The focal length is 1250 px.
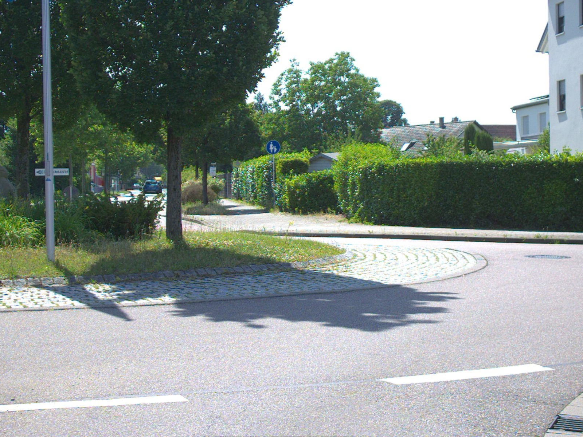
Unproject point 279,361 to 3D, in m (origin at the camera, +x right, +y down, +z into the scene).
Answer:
(-0.10, 1.17, 10.27)

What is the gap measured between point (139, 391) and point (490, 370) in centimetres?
291

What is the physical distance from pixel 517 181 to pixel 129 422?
28.3 meters

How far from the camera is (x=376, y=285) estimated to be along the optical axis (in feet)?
53.5

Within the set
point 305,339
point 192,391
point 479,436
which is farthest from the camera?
point 305,339

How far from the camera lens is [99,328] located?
39.9ft

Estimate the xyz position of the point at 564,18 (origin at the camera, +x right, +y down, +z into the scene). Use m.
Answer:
(10.05, -7.35, 46.13)

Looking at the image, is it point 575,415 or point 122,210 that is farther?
point 122,210

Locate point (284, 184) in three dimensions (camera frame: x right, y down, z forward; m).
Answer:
(-0.30, -1.40, 51.42)

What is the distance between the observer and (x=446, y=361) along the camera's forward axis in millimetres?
10425

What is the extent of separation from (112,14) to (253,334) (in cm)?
767

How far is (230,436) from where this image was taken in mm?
7591

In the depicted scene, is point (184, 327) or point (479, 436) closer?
point (479, 436)

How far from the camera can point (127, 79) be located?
1895 centimetres

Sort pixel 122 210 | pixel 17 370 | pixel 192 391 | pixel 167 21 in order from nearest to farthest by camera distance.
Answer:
pixel 192 391, pixel 17 370, pixel 167 21, pixel 122 210

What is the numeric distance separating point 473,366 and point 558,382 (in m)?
0.87

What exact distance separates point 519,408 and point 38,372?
375 centimetres

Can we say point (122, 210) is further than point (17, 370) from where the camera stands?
Yes

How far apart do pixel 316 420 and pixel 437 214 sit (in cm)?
2926

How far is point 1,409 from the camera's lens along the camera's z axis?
27.6ft

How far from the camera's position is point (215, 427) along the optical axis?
785 centimetres

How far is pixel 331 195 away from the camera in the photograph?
159ft

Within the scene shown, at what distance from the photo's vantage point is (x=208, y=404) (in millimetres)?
8541
